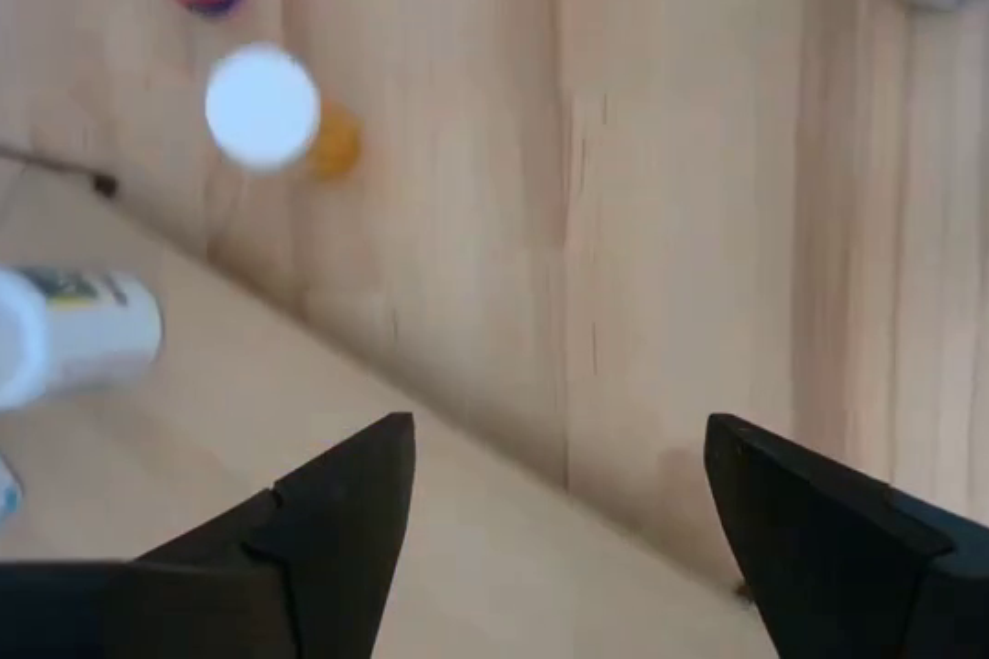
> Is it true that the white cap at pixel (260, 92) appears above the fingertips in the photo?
Yes.
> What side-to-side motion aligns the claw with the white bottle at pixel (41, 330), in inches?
6.7in left.
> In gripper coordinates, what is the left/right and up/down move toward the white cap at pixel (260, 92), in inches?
4.3in left, 2.5in up.
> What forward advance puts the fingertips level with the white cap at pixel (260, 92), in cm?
15.5cm.
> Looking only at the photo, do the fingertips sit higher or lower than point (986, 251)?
Lower.
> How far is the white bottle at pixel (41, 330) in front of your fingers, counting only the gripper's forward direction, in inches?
3.6in.
